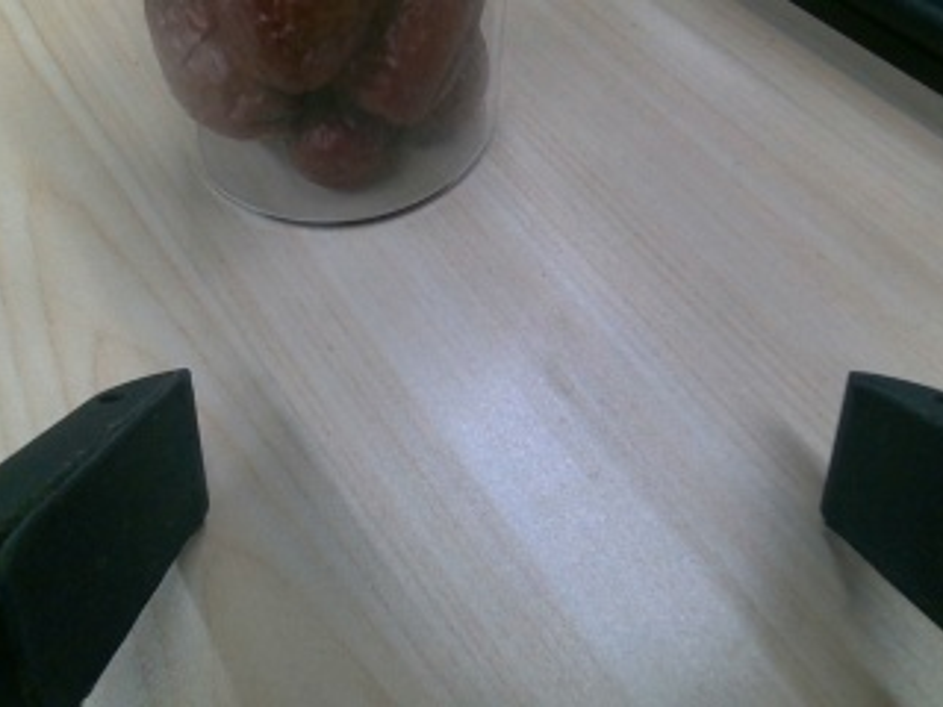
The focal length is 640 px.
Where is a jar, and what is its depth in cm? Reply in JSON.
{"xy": [334, 92], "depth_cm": 10.0}
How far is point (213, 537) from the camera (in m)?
0.094
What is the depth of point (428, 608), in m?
0.090
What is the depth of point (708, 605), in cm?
9.0
